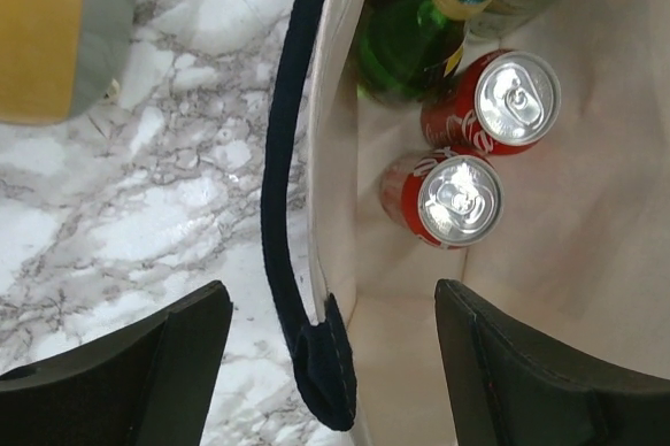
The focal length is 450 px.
whats the distance gripper tips -> the canvas bag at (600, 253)
(Unit: m) Answer in JSON.
Answer: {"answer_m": 0.206}
whats the distance gripper tips -> the navy strap at (320, 348)
(Unit: m) Answer in JSON.
Answer: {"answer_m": 0.020}
whats the distance gripper tips -> the green bottle at (411, 38)
(Unit: m) Answer in JSON.
Answer: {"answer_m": 0.159}
